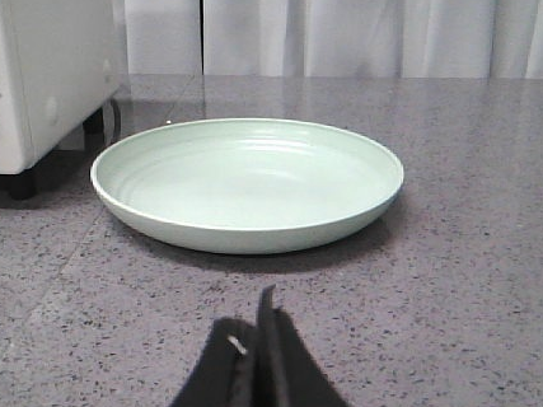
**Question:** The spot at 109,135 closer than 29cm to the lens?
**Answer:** No.

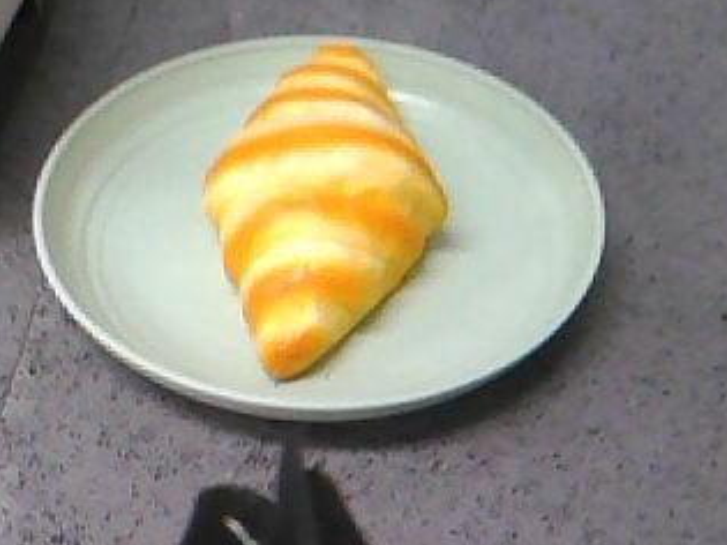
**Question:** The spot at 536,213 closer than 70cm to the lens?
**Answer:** Yes.

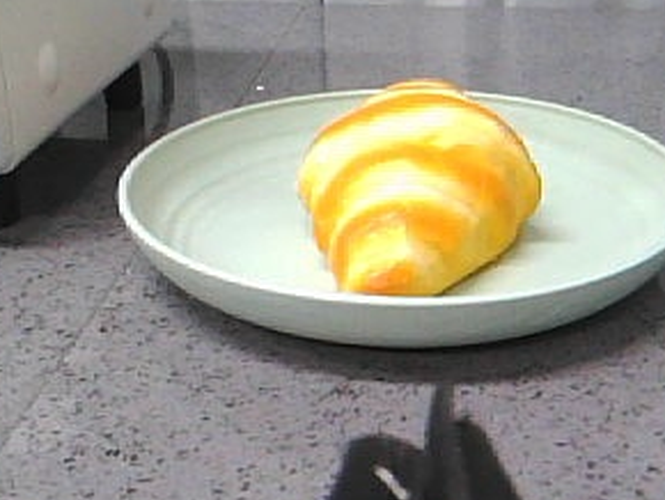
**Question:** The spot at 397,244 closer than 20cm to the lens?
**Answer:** No.

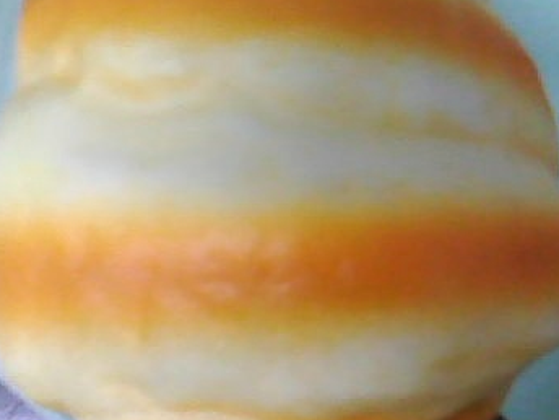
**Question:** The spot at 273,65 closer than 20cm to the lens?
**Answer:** Yes.

